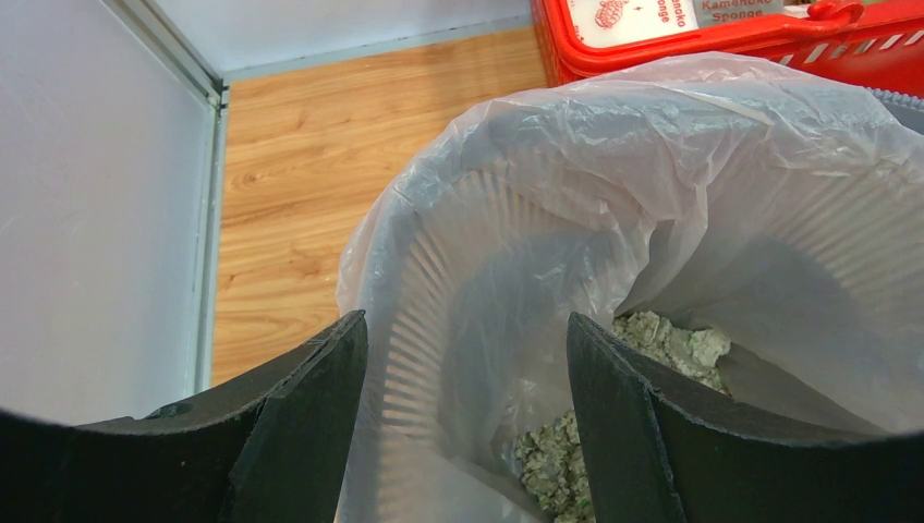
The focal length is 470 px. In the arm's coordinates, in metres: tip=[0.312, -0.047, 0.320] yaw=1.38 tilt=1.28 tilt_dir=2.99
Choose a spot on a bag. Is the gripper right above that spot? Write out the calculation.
Bag: pixel (691, 187)
Going straight down, the gripper lands at: (503, 397)
Gap right in the picture ≈ 0.092 m
Gap up in the picture ≈ 0.068 m
Picture right, in the arm's axes = (cos(yaw), sin(yaw)) = (cos(1.38), sin(1.38)) = (0.190, 0.982)
Picture up, in the arm's axes = (-sin(yaw), cos(yaw)) = (-0.982, 0.190)
Move = gap right × picture right + gap up × picture up = 0.092 × (0.190, 0.982) + 0.068 × (-0.982, 0.190) = (-0.049, 0.103) m
Target = tip + move = (0.312, -0.047) + (-0.049, 0.103) = (0.263, 0.056) m
Distance to move = √((-0.049)² + 0.103²) = 0.114 m
Lined up (within 0.02 m)? 0.114 ≥ 0.02, so no
